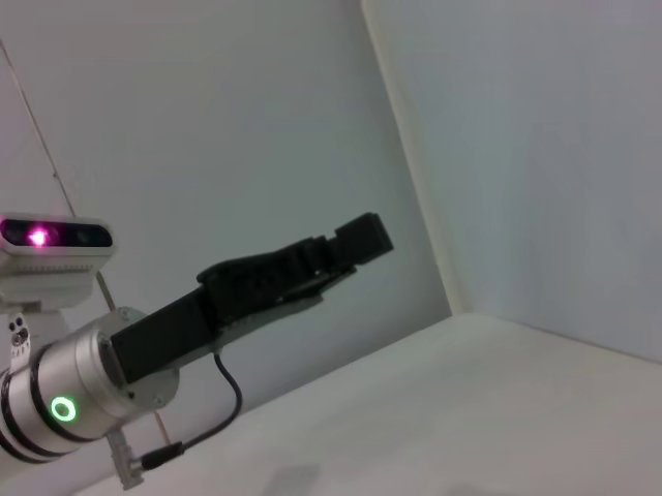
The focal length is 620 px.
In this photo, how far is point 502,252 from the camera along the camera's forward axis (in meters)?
0.648

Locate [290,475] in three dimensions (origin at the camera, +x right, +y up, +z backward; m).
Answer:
(-0.041, -0.195, -0.544)

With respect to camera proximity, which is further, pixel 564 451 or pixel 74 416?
pixel 564 451

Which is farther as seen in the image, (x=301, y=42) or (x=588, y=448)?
(x=301, y=42)

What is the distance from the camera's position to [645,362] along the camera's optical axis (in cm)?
53.0

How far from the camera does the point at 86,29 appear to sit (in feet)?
1.946

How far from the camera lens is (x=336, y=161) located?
0.708 meters

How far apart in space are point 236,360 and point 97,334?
1.388 ft

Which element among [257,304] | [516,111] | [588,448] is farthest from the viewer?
[516,111]

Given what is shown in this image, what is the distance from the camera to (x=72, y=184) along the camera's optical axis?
60.5cm

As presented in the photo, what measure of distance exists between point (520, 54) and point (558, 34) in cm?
4.4

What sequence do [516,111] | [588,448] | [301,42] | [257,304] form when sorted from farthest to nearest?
[301,42]
[516,111]
[588,448]
[257,304]

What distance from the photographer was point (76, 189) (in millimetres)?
606

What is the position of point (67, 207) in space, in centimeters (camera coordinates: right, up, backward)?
(-25.9, 4.1, -60.5)

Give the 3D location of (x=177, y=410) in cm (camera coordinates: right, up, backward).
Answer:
(-17.0, -17.1, -66.8)

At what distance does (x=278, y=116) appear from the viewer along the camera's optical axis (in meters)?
0.676

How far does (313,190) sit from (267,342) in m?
0.179

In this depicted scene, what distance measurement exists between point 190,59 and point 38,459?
445mm

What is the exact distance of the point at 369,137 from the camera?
28.36 inches

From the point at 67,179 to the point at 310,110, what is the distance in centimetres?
25.9

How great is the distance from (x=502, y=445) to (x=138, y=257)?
38.9cm

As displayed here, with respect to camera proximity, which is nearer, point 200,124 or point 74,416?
point 74,416

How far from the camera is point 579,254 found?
1.801ft
